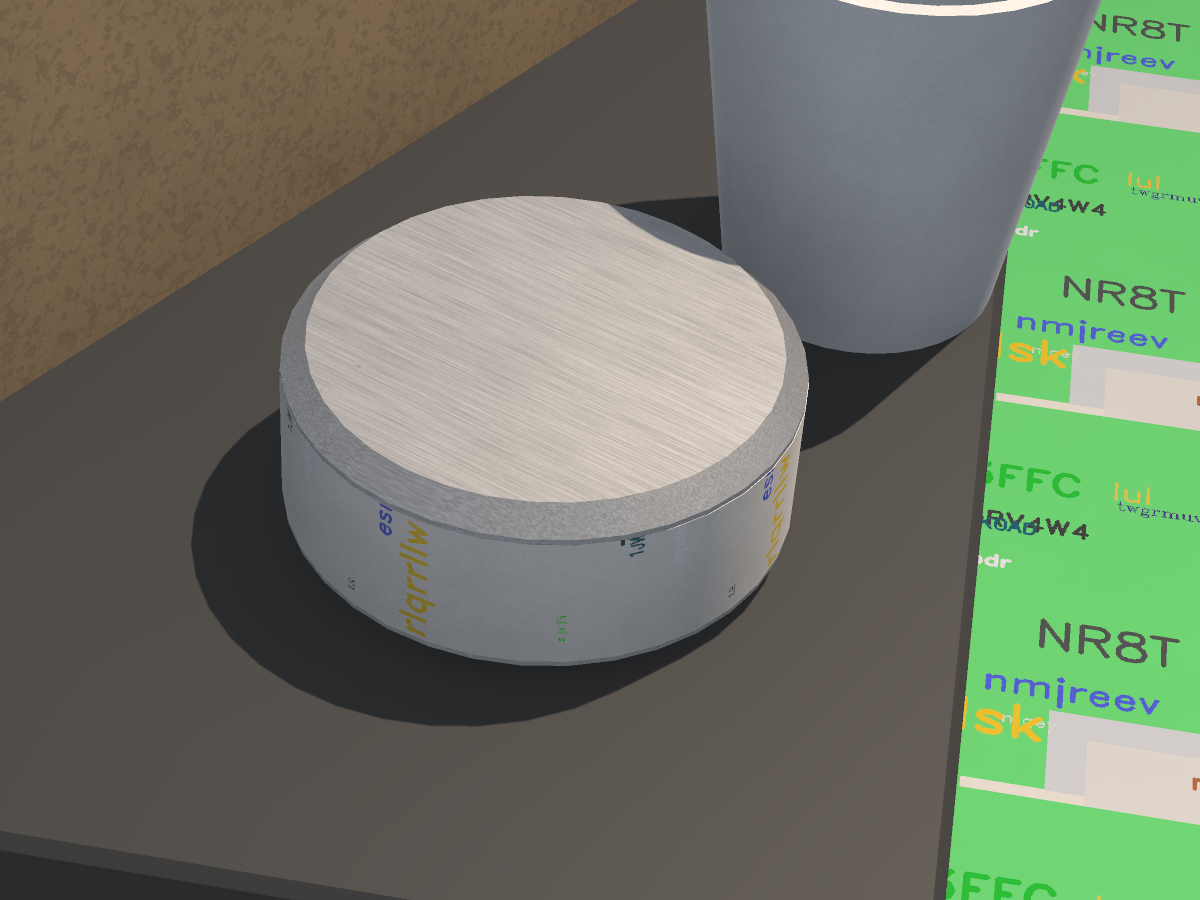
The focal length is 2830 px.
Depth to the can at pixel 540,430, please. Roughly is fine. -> From the viewpoint of this photo, the can at pixel 540,430 is 44 cm away.
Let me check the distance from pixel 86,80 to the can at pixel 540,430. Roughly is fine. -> Between pixel 86,80 and the can at pixel 540,430, the distance is 10 cm.
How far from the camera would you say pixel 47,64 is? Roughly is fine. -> The z-distance from the camera to pixel 47,64 is 46 cm.
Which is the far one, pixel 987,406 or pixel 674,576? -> When pixel 987,406 and pixel 674,576 are compared by camera distance, the farther is pixel 987,406.
